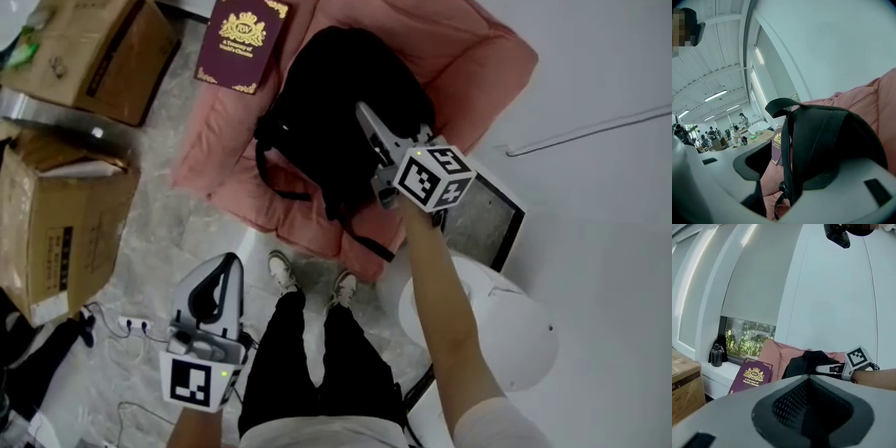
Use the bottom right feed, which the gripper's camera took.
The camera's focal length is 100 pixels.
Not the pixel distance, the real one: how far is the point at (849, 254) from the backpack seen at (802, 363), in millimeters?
1053 millimeters
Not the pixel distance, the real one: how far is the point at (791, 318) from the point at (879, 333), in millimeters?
776 millimeters
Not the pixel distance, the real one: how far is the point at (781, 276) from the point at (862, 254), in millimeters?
883 millimeters
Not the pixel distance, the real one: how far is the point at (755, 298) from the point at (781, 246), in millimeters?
713 millimeters
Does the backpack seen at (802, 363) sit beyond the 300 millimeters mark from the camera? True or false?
true
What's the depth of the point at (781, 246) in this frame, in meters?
0.945 meters
